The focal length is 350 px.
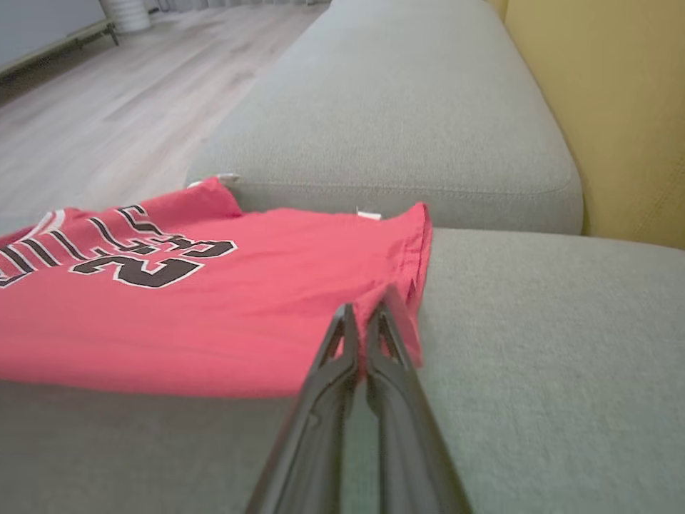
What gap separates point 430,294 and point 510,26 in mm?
1112

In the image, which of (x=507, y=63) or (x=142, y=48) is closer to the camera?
(x=507, y=63)

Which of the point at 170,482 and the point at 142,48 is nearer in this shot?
the point at 170,482

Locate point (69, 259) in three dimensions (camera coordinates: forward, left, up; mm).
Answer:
(277, 211, -2)

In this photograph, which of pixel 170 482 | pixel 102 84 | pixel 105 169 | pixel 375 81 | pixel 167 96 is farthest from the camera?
pixel 102 84

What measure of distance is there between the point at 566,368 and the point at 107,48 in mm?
3228

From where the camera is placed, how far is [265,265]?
260 mm

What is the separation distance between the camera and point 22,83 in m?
2.091

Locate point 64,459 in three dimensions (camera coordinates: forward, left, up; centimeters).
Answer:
(18.4, 15.2, -11.0)

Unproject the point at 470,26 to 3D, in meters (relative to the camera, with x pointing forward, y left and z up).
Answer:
(0.839, -0.299, 0.539)

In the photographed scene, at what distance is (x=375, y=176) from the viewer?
0.443 meters

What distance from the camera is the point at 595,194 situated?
43.7 centimetres

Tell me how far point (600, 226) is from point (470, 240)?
24.1cm

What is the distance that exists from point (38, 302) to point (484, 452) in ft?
0.917

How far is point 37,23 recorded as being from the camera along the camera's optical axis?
1.955 m

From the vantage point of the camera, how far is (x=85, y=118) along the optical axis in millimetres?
1604

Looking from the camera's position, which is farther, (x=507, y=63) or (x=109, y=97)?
(x=109, y=97)

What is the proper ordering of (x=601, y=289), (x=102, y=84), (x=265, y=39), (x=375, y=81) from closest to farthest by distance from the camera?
(x=601, y=289)
(x=375, y=81)
(x=102, y=84)
(x=265, y=39)

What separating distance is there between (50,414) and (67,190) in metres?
1.245

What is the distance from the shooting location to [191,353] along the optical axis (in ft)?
0.607

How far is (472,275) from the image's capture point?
0.887 feet

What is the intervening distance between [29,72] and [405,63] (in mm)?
2671

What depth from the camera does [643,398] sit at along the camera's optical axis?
187 mm
